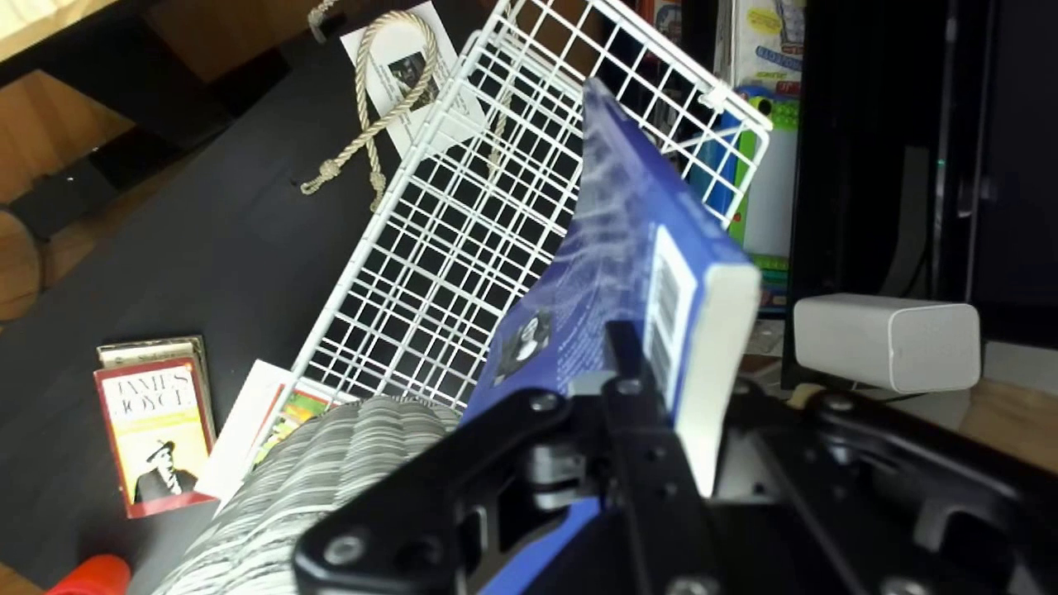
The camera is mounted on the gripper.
1. How far does the camera sit from the basket? In centimetres, please. Use a full sentence.
From where the picture was taken, the basket is about 78.7 cm away.
2. how long the book at (x=155, y=414) is? In centimetres, please. Use a full sentence.
The estimated length of the book at (x=155, y=414) is 18.0 cm.
3. Tell me the distance between the camera and the book at (x=155, y=414). In centimetres, please. Use a full sentence.
The book at (x=155, y=414) lies at roughly 71.9 cm from the camera.
